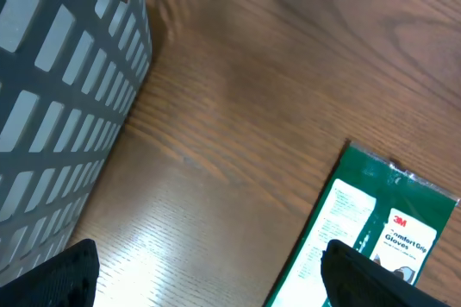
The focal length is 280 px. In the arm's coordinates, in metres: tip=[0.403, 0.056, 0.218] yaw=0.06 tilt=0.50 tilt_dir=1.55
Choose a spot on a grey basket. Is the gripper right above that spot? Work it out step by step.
Grey basket: pixel (41, 60)
Spot straight below the gripper: (200, 193)
Gap right in the image ≈ -0.065 m
Gap up in the image ≈ 0.070 m
Image right, in the arm's axes = (cos(yaw), sin(yaw)) = (cos(0.06), sin(0.06)) = (0.998, 0.060)
Image up, in the arm's axes = (-sin(yaw), cos(yaw)) = (-0.060, 0.998)
Move = gap right × image right + gap up × image up = -0.065 × (0.998, 0.060) + 0.070 × (-0.060, 0.998) = (-0.069, 0.066) m
Goal = tip + move = (0.403, 0.056) + (-0.069, 0.066) = (0.334, 0.122) m
Distance to move = √((-0.069)² + 0.066²) = 0.095 m
Lined up (within 0.02 m)? 0.095 ≥ 0.02, so no
